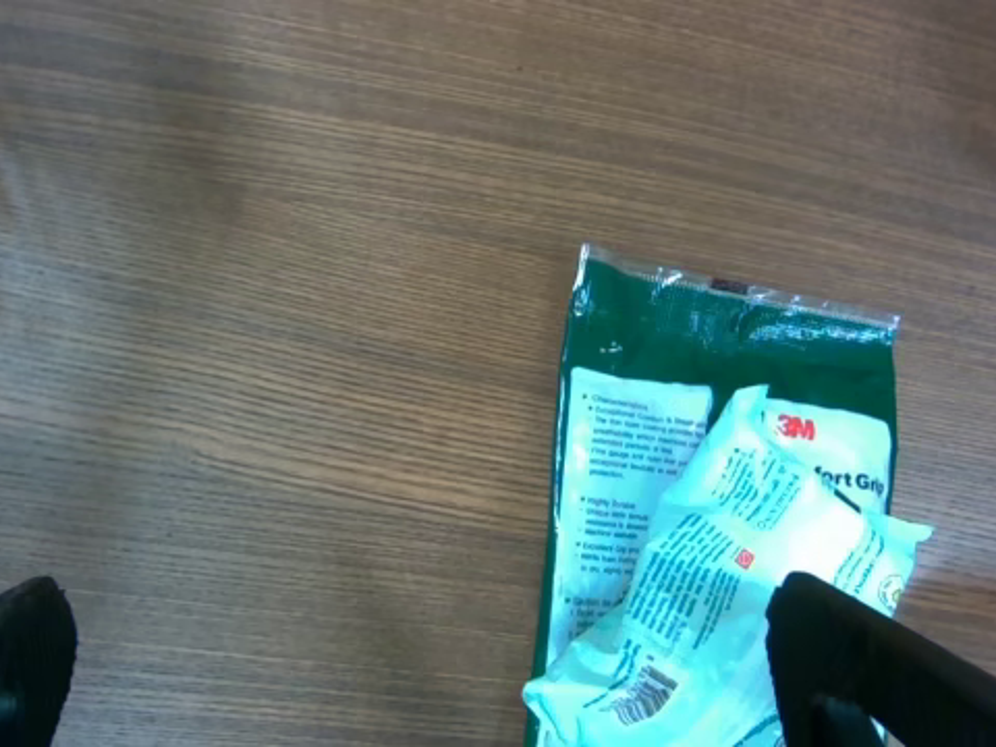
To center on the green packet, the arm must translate right.
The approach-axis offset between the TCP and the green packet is 0.160 meters.
